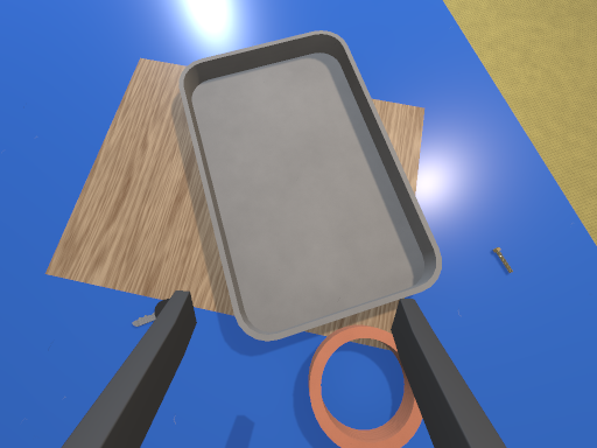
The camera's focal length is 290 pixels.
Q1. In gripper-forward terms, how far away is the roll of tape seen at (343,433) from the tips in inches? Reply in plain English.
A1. Approx. 0.8 inches.

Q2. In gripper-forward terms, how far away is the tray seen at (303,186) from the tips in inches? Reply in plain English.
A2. Approx. 7.6 inches.

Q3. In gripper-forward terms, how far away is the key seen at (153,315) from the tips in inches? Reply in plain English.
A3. Approx. 3.8 inches.

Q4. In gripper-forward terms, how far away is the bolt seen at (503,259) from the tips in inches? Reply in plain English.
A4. Approx. 5.5 inches.

